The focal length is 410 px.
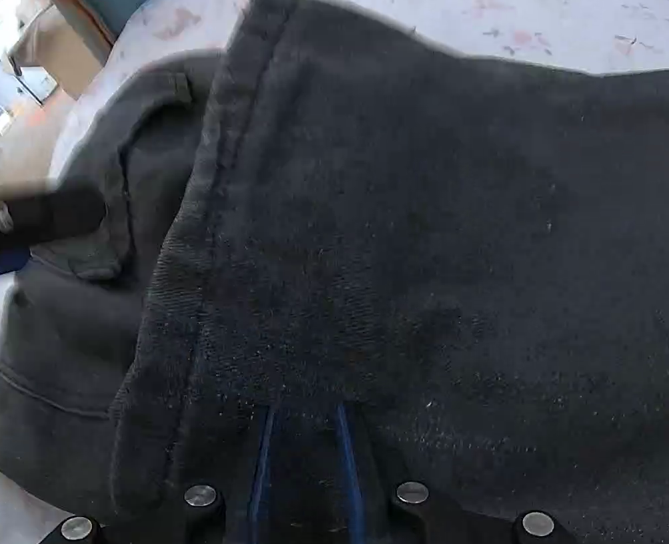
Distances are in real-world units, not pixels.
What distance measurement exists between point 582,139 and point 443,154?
91 millimetres

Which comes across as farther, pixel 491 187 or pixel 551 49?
pixel 551 49

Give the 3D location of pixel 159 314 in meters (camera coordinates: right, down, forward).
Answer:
(-0.052, 0.012, 0.113)

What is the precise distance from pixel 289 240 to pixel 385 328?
4.2cm

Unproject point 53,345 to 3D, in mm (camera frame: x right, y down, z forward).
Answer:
(-143, 34, 172)

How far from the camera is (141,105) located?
0.692 feet

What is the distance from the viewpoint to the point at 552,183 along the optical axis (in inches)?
6.62

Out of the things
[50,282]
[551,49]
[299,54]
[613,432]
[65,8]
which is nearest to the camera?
[613,432]

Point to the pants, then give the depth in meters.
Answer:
(490, 269), 0.149 meters

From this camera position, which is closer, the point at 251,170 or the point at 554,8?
the point at 251,170

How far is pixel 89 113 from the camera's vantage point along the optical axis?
368 millimetres

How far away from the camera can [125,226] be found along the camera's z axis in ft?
0.606

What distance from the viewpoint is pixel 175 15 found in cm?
42.8

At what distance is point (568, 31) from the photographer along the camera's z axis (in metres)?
0.245

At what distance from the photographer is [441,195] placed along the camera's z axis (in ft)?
0.509

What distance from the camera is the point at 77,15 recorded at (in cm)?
37.8

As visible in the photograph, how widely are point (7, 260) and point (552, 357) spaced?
232 millimetres

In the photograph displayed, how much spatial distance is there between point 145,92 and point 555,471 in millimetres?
287
